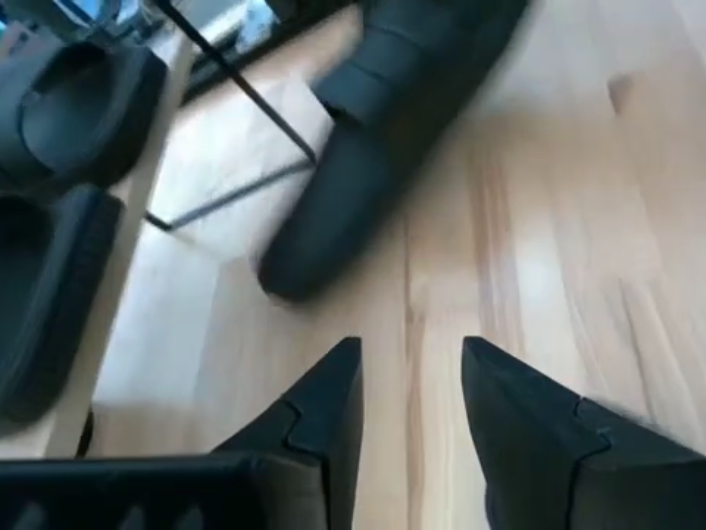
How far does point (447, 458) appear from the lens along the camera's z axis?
0.241 metres

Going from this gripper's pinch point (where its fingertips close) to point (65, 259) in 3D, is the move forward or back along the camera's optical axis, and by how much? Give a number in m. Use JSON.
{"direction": "forward", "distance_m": 0.062}

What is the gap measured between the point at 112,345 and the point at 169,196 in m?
0.174

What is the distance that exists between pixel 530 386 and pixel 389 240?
0.839ft

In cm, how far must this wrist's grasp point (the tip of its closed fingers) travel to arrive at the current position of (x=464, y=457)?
15.5

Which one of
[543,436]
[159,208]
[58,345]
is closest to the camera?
[543,436]

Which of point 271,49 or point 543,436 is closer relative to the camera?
point 543,436

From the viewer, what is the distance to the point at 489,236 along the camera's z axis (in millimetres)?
287

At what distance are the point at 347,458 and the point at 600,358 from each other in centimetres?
18.6

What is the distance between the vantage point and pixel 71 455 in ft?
0.622

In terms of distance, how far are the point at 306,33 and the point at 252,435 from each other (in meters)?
0.552

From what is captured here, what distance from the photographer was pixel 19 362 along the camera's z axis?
0.168 meters

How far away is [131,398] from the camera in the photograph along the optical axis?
0.414 meters

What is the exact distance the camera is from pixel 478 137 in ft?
1.077

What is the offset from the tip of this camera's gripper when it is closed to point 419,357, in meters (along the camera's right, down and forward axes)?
(0.026, 0.033, 0.168)

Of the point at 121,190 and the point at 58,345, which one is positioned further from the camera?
the point at 121,190

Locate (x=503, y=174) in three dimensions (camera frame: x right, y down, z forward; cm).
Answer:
(9.7, -5.8, 30.3)

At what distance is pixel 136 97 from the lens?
249 mm

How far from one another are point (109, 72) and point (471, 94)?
206 millimetres

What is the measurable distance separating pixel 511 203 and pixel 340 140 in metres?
0.111

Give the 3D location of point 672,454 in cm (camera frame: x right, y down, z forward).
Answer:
(4.0, 2.3, 5.7)

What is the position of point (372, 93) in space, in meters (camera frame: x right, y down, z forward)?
(0.011, -0.091, 0.253)

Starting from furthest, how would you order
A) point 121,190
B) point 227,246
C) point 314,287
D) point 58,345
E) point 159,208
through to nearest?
point 159,208 → point 227,246 → point 314,287 → point 121,190 → point 58,345

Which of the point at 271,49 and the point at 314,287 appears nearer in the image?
the point at 314,287

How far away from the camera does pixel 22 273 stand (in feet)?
0.648

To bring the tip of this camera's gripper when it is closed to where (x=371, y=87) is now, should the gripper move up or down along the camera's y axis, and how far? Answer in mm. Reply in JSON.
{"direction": "up", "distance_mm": 115}

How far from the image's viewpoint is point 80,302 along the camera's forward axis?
0.176 m
